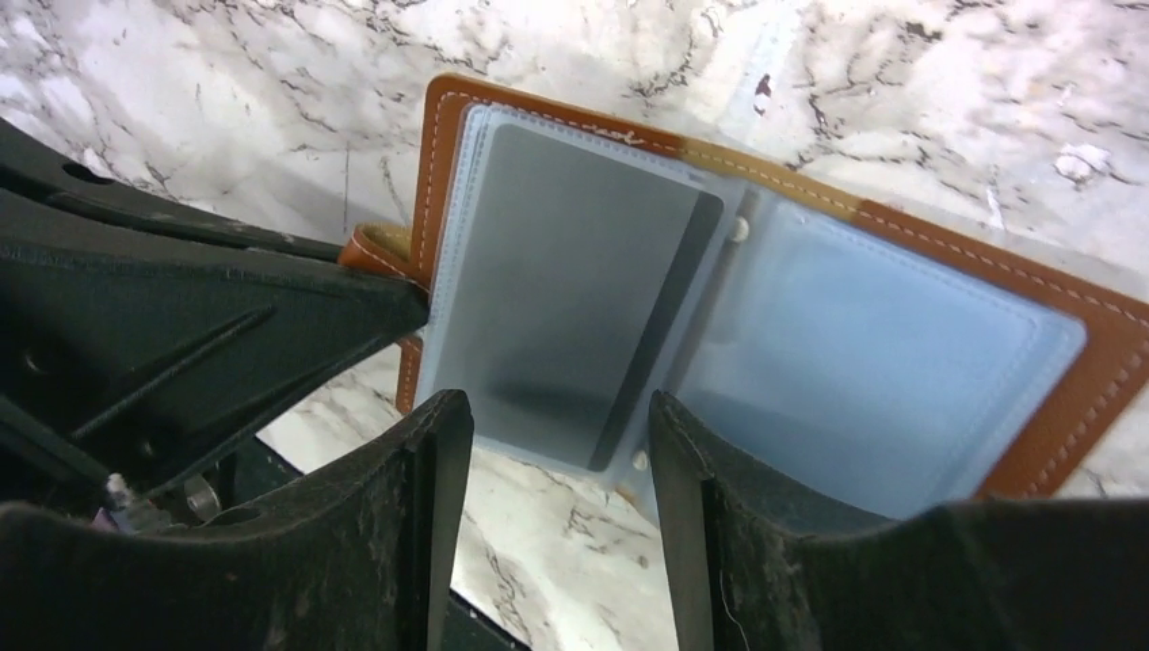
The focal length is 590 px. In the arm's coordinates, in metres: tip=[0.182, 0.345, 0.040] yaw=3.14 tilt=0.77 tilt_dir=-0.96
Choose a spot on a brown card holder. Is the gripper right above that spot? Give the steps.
Brown card holder: at (1099, 385)
Spot straight below the gripper: (574, 392)
Gap right in the image ≈ 0.110 m
Gap up in the image ≈ 0.014 m
Image right, in the arm's axes = (cos(yaw), sin(yaw)) = (cos(3.14), sin(3.14)) = (-1.000, 0.002)
Image up, in the arm's axes = (-sin(yaw), cos(yaw)) = (-0.002, -1.000)
Move = gap right × image right + gap up × image up = 0.110 × (-1.000, 0.002) + 0.014 × (-0.002, -1.000) = (-0.110, -0.014) m
New position = tip + move = (0.182, 0.345) + (-0.110, -0.014) = (0.072, 0.331) m
Length of the move = √((-0.110)² + (-0.014)²) = 0.111 m
Lined up (within 0.02 m)? 0.111 ≥ 0.02, so no
